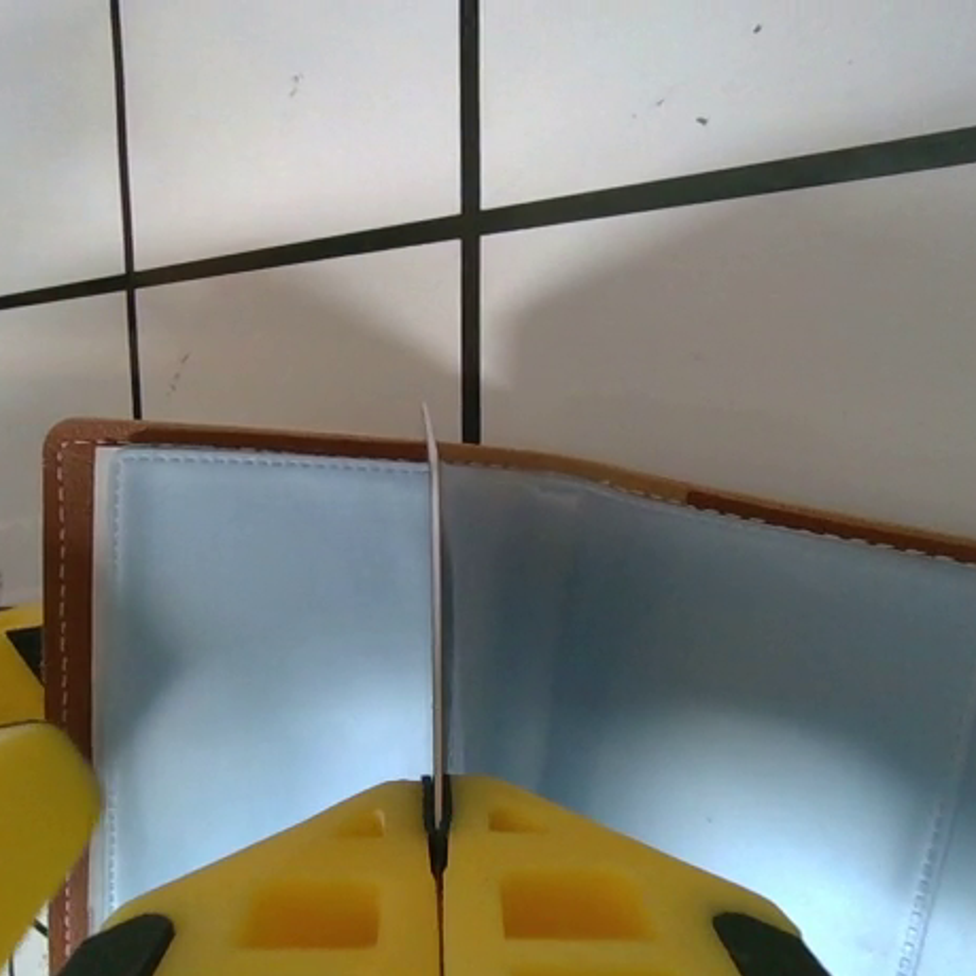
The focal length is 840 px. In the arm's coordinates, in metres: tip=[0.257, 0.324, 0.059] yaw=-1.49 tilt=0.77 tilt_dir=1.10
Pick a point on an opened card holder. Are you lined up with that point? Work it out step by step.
Opened card holder: pixel (593, 680)
Where the gripper would land, going straight down: (593, 739)
Offset right in the picture ≈ 0.000 m
Offset up in the picture ≈ 0.009 m
Picture right, in the arm's axes = (cos(yaw), sin(yaw)) = (cos(-1.49), sin(-1.49)) = (0.081, -0.997)
Picture up, in the arm's axes = (-sin(yaw), cos(yaw)) = (0.997, 0.081)
Move = offset right × picture right + offset up × picture up = 0.000 × (0.081, -0.997) + 0.009 × (0.997, 0.081) = (0.009, 0.001) m
New position = tip + move = (0.257, 0.324) + (0.009, 0.001) = (0.266, 0.325) m
Distance to move = √(0.009² + 0.001²) = 0.009 m
Lined up (within 0.02 m)? 0.009 < 0.02, so yes
